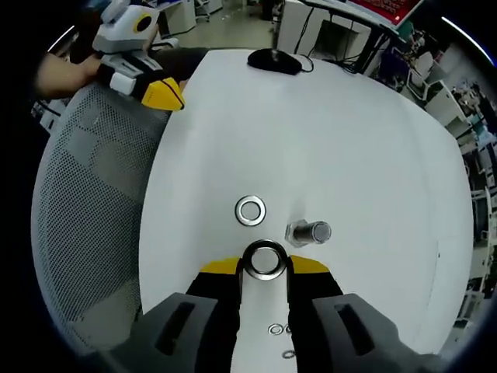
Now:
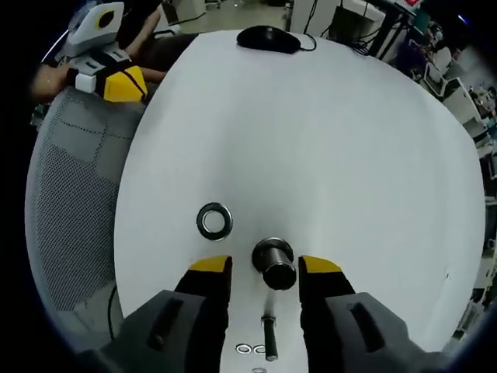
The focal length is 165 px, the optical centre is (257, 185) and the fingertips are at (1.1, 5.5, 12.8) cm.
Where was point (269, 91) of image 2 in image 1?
[280, 108]
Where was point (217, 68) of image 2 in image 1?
[234, 86]
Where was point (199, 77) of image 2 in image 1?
[220, 93]
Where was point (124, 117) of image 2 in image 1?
[149, 122]
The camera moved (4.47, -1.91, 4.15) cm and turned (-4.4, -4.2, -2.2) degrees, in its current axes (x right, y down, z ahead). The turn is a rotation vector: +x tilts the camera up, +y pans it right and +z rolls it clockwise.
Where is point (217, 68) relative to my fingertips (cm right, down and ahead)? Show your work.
Match in image 1: (234, 86)
Lens distortion: too large to triangulate
Estimated depth ≈ 19.7 cm
Right of the camera ≈ -6.1 cm
Down from the camera ≈ -17.7 cm
From the fingertips = (right, down, depth) - fingertips = (-6.1, -17.7, 19.7) - (1.1, 5.5, 12.8) = (-7.2, -23.2, 6.9) cm
Between the fingers? no
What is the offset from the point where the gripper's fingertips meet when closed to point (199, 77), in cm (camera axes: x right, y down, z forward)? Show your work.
Match in image 1: (220, 93)
Lens distortion: too large to triangulate
Estimated depth ≈ 19.4 cm
Right of the camera ≈ -8.6 cm
Down from the camera ≈ -16.1 cm
From the fingertips = (right, down, depth) - fingertips = (-8.6, -16.1, 19.4) - (1.1, 5.5, 12.8) = (-9.7, -21.6, 6.6) cm
Between the fingers? no
